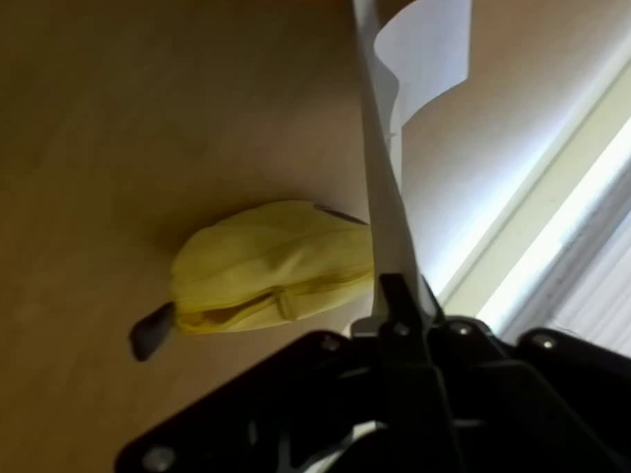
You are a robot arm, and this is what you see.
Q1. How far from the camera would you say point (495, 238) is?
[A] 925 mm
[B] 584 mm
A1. [B]

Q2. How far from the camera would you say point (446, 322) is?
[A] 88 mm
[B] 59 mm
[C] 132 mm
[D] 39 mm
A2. [C]

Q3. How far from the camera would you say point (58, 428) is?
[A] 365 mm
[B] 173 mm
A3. [A]

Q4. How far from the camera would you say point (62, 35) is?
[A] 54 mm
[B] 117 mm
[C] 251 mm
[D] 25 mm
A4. [C]

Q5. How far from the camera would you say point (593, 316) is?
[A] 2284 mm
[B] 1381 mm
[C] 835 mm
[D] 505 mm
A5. [D]

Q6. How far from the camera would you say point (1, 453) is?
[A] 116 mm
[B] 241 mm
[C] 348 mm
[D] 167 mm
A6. [C]

